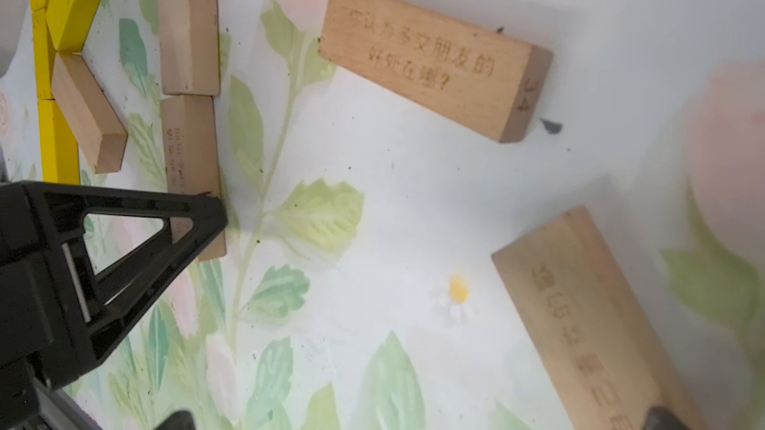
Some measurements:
How far does the hand have to reach forward to get level with the block at column 471, row 74? Answer in cm.
5.8
how do i move the hand so it points straight at the block at column 471, row 74, left/right and up/down
Answer in cm. Count right and down as positive.
[1.4, -5.5]
